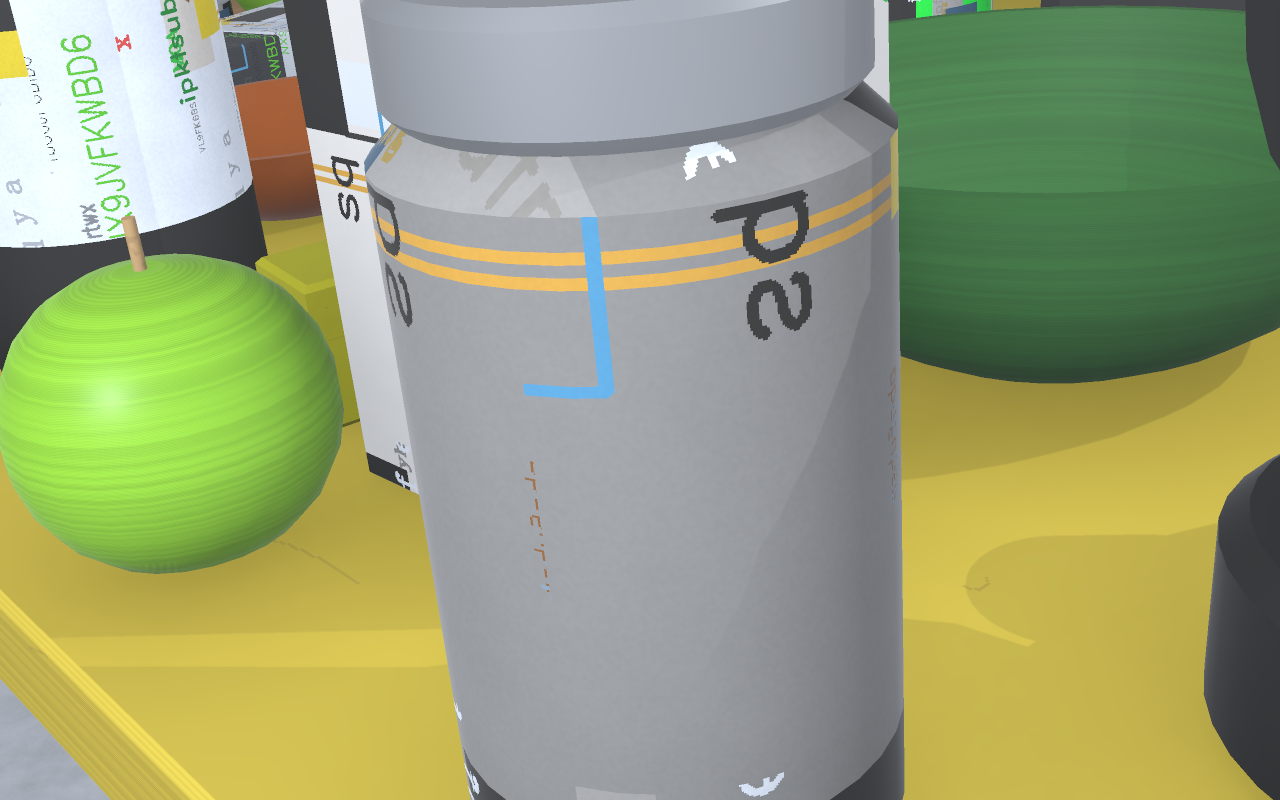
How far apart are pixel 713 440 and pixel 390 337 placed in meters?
0.15

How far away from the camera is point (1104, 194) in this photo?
0.27m

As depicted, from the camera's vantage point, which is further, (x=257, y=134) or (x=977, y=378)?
(x=257, y=134)

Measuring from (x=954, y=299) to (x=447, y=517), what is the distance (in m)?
0.15

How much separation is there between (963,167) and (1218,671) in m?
0.23

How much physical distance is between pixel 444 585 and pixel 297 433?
9.9 centimetres

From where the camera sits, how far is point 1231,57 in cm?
39.6

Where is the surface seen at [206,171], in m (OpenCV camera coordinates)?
(-0.110, -0.058, 0.374)

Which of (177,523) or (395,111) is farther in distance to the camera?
(177,523)

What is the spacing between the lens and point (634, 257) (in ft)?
0.49

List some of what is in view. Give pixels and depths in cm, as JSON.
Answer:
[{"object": "bowl", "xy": [1077, 134], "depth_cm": 41.8}]

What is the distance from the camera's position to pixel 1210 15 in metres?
0.40

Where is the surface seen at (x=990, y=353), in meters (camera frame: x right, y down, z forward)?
(0.074, -0.010, 0.308)

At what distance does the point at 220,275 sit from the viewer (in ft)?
0.91

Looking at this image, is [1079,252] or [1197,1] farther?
[1197,1]

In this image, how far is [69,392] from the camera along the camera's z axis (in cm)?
25.9

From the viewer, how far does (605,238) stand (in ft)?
0.48

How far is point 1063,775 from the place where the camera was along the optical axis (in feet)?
0.71
